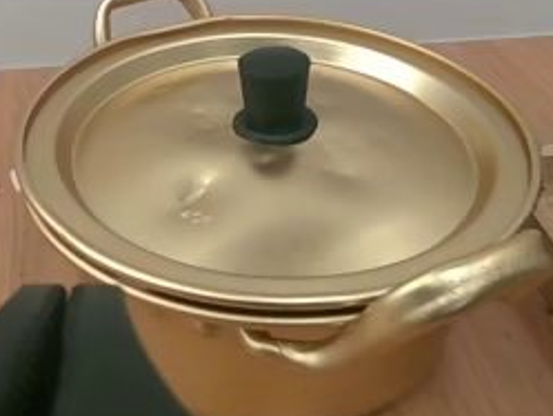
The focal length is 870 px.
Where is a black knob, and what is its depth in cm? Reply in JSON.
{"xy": [276, 119], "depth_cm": 27.8}
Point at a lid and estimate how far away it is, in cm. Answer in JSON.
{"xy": [238, 163], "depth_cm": 27.3}
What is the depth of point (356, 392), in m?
0.260
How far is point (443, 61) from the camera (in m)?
0.325
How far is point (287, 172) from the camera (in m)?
0.267
